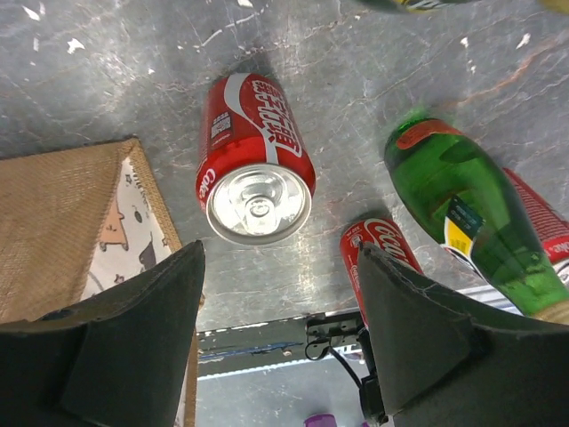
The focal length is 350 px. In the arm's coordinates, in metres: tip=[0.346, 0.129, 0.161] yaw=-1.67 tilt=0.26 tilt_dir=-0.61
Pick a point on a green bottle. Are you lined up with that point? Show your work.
Green bottle: at (453, 189)
Where the gripper would land: (271, 206)
Offset right in the image ≈ 0.123 m
Offset up in the image ≈ -0.020 m, after correcting for the viewing angle (in raw pixels, the point is above the landing spot)
Image right, in the arm's axes = (cos(yaw), sin(yaw)) = (cos(-1.67), sin(-1.67)) = (-0.099, -0.995)
Image up, in the arm's axes = (-sin(yaw), cos(yaw)) = (0.995, -0.099)
Move = offset right × image right + offset up × image up = 0.123 × (-0.099, -0.995) + (-0.020) × (0.995, -0.099) = (-0.032, -0.120) m
New position = tip + move = (0.346, 0.129) + (-0.032, -0.120) = (0.314, 0.009) m
Distance to move = √((-0.032)² + (-0.120)²) = 0.124 m
Lined up (within 0.02 m)? 0.124 ≥ 0.02, so no
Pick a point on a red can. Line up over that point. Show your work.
Red can: at (382, 231)
Where the gripper would land: (271, 206)
Offset right in the image ≈ 0.115 m
Offset up in the image ≈ -0.111 m
Image right, in the arm's axes = (cos(yaw), sin(yaw)) = (cos(-1.67), sin(-1.67)) = (-0.099, -0.995)
Image up, in the arm's axes = (-sin(yaw), cos(yaw)) = (0.995, -0.099)
Move = offset right × image right + offset up × image up = 0.115 × (-0.099, -0.995) + (-0.111) × (0.995, -0.099) = (-0.122, -0.103) m
New position = tip + move = (0.346, 0.129) + (-0.122, -0.103) = (0.224, 0.026) m
Distance to move = √((-0.122)² + (-0.103)²) = 0.160 m
Lined up to begin with (within 0.02 m)? 0.160 ≥ 0.02, so no
